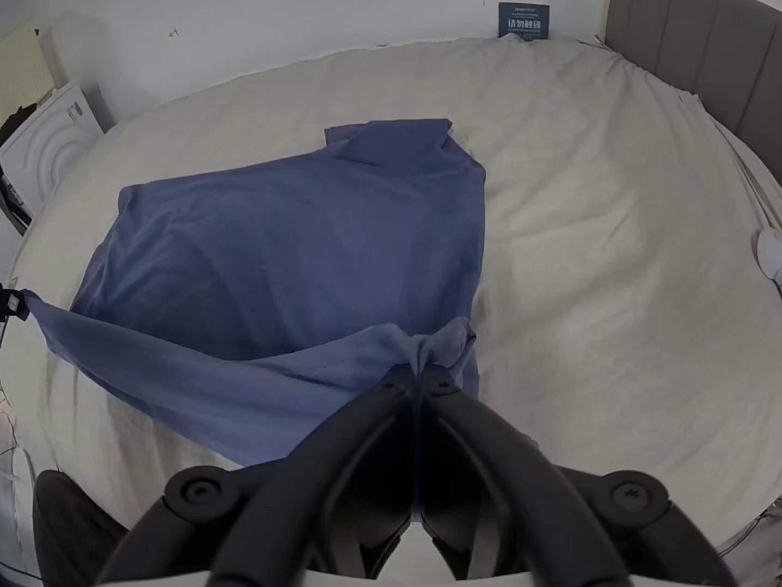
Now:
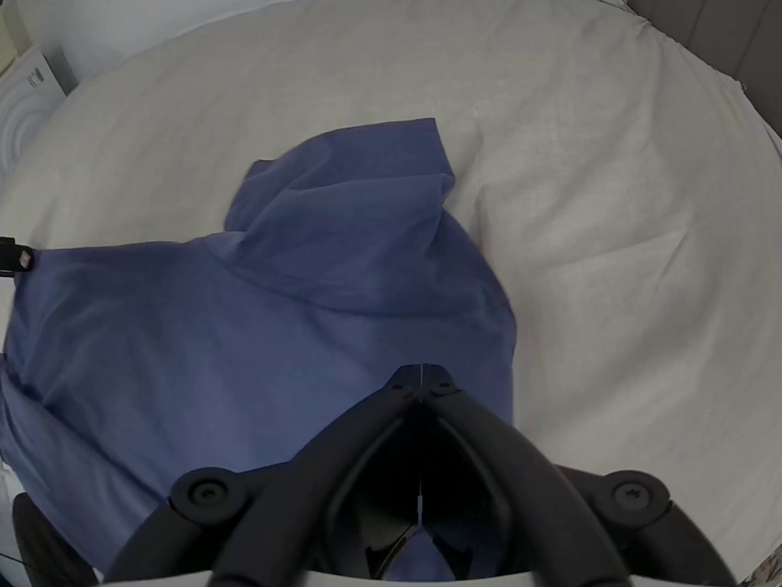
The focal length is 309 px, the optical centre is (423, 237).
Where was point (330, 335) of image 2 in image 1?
[376, 279]
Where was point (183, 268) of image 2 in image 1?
[264, 249]
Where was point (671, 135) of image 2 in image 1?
[622, 146]
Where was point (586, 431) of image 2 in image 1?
[553, 336]
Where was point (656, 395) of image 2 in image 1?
[608, 316]
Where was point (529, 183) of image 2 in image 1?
[505, 187]
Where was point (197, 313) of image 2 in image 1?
[277, 276]
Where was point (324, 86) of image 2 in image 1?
hidden
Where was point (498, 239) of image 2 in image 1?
[484, 220]
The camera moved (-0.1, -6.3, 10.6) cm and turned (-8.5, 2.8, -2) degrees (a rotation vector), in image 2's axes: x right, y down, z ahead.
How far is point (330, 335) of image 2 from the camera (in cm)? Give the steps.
Match in image 1: (376, 279)
Lens distortion: small
With the camera's turn undone = (376, 279) rotated by (8.5, -2.8, 2) degrees = (360, 231)
Parallax in y = 231 - 335 = -104 px
Pixels from centre = 231 - 237 = -6 px
Depth = (focal length * move down - pixels from centre * move ahead) / parallax = (309 * (-6.3) - (-6) * 10.6) / (-104) = (-1946.7 - (-63.6)) / (-104) = -1883.1 / (-104) = 18.1 cm
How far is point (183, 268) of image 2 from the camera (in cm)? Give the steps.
Match in image 1: (264, 249)
Lens distortion: too large to triangulate
Depth ~ 19.3 cm
